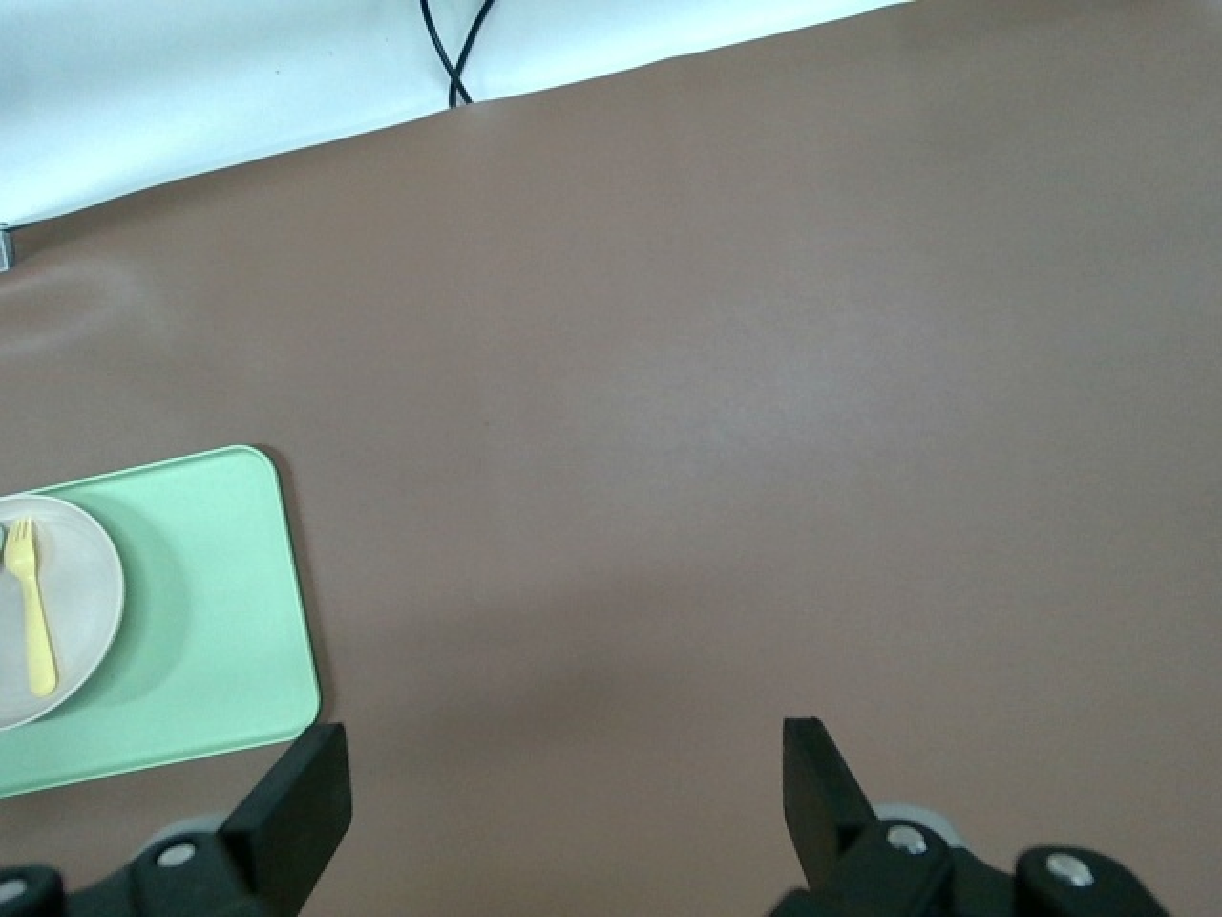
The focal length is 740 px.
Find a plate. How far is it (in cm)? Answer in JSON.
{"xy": [77, 593], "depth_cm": 66.7}
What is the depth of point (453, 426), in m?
0.656
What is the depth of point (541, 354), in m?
0.652
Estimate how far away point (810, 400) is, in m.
0.635
